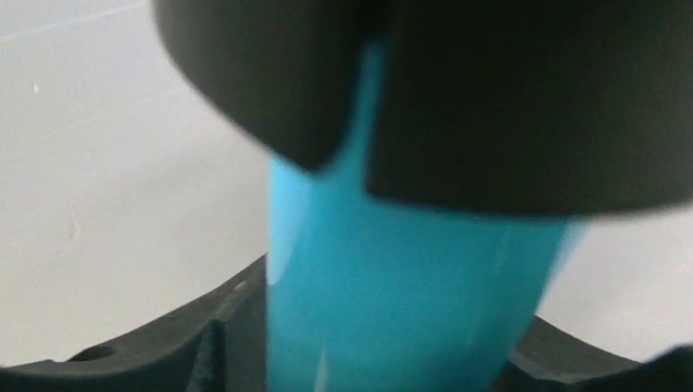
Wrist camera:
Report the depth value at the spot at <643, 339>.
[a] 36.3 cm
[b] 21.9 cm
[b]
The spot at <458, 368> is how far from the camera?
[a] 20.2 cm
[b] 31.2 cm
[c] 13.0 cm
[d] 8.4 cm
[d]
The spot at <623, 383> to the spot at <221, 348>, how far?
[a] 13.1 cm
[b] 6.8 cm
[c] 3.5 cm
[b]
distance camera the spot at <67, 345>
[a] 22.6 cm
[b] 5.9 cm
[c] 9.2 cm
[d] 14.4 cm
[a]
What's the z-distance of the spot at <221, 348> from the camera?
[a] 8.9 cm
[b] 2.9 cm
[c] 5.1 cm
[a]
